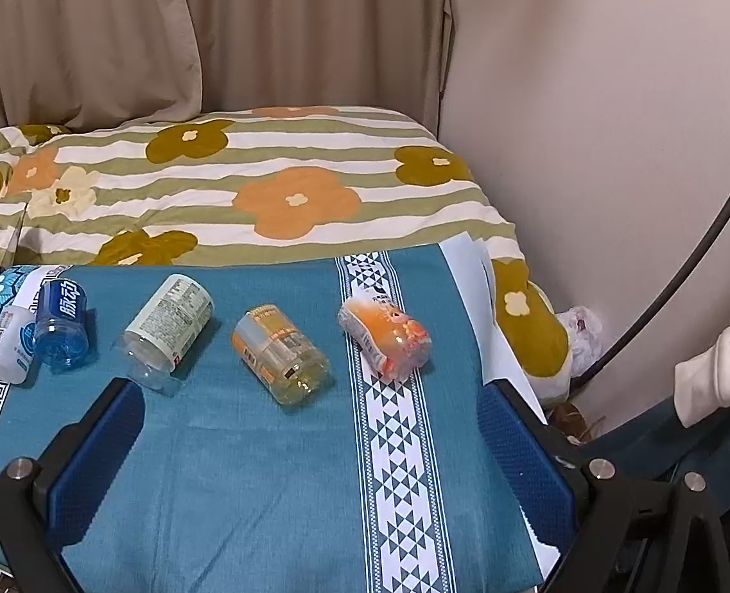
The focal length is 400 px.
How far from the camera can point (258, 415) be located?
0.348 m

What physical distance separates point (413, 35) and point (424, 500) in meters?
1.503

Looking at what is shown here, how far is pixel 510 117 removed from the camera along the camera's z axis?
101.1 cm

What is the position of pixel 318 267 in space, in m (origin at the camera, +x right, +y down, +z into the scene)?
(-0.059, -0.036, 0.494)

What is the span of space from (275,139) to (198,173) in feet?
0.845

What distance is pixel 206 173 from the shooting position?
36.93 inches

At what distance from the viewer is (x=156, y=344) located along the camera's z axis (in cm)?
32.3

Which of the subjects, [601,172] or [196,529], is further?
[601,172]

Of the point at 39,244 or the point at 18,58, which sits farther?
the point at 18,58

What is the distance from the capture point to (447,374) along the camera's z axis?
401mm

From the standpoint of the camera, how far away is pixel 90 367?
34.9 centimetres

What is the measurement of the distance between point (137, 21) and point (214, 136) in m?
0.558

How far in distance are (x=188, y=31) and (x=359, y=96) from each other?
2.327 ft

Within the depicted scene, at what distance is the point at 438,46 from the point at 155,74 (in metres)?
1.038

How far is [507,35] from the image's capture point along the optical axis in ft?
2.973

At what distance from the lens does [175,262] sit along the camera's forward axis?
0.726 m

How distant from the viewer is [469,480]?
1.057 ft

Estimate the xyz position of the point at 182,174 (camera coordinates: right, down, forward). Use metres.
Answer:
(-0.478, -0.323, 0.930)

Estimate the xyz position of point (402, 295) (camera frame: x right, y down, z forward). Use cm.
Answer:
(4.5, -0.1, 47.1)

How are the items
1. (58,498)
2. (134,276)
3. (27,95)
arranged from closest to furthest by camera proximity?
(58,498) < (134,276) < (27,95)

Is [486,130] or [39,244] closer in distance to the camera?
[39,244]

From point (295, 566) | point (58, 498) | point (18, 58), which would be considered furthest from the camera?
point (18, 58)

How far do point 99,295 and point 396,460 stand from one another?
0.399 metres
